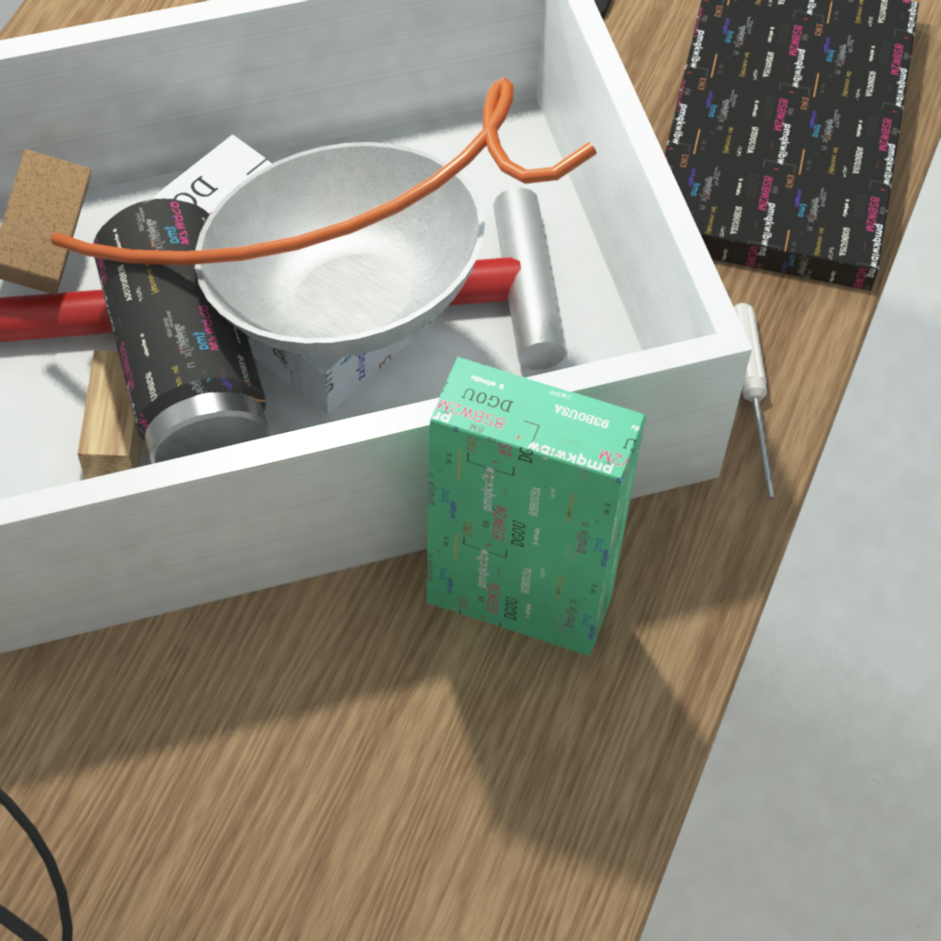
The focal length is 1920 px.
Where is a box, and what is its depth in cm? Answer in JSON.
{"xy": [527, 503], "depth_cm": 88.3}
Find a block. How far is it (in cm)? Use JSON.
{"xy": [107, 422], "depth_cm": 101.3}
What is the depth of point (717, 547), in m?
1.022
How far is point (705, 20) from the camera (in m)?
1.196
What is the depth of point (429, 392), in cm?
106.6
